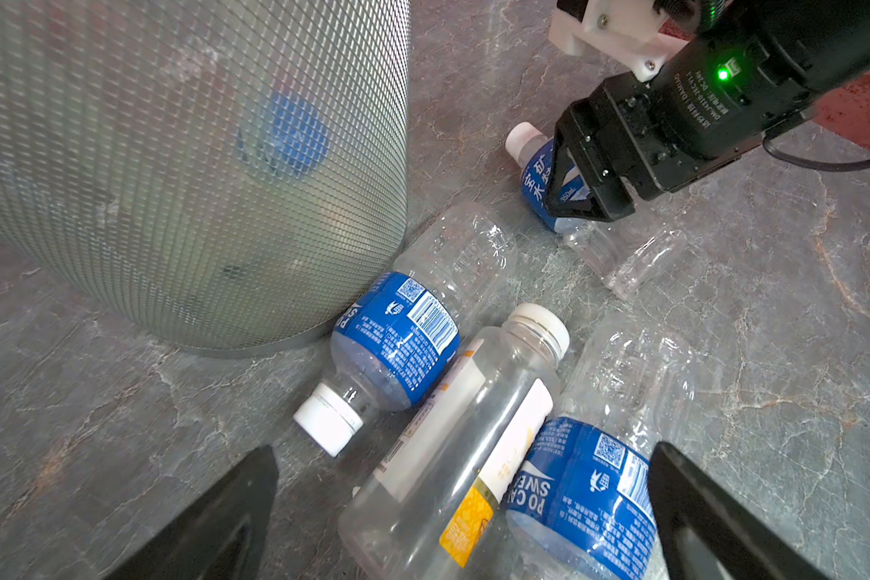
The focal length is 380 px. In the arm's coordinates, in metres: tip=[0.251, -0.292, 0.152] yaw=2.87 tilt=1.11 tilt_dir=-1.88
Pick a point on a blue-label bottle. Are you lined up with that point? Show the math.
Blue-label bottle: pixel (393, 342)
Spot straight below the gripper: (445, 506)
Offset right in the picture: about -0.028 m
Offset up in the picture: about 0.067 m
Picture right, in the arm's axes = (cos(yaw), sin(yaw)) = (cos(2.87), sin(2.87)) = (-0.963, 0.268)
Picture up, in the arm's axes = (-sin(yaw), cos(yaw)) = (-0.268, -0.963)
Move = offset right * picture right + offset up * picture up = -0.028 * (-0.963, 0.268) + 0.067 * (-0.268, -0.963) = (0.009, -0.072) m
New position = tip + move = (0.251, -0.292) + (0.009, -0.072) = (0.260, -0.364) m
Length of the move = sqrt(0.009^2 + (-0.072)^2) = 0.073 m
Lined up (within 0.02 m)? 0.073 >= 0.02, so no
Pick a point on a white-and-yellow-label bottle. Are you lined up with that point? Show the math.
White-and-yellow-label bottle: pixel (452, 400)
Spot straight below the gripper: (445, 506)
Offset right in the picture: about 0.003 m
Offset up in the picture: about 0.042 m
Picture right, in the arm's axes = (cos(yaw), sin(yaw)) = (cos(2.87), sin(2.87)) = (-0.963, 0.268)
Picture up, in the arm's axes = (-sin(yaw), cos(yaw)) = (-0.268, -0.963)
Move = offset right * picture right + offset up * picture up = 0.003 * (-0.963, 0.268) + 0.042 * (-0.268, -0.963) = (-0.014, -0.040) m
New position = tip + move = (0.251, -0.292) + (-0.014, -0.040) = (0.237, -0.332) m
Length of the move = sqrt((-0.014)^2 + (-0.040)^2) = 0.042 m
Lined up (within 0.02 m)? 0.042 >= 0.02, so no
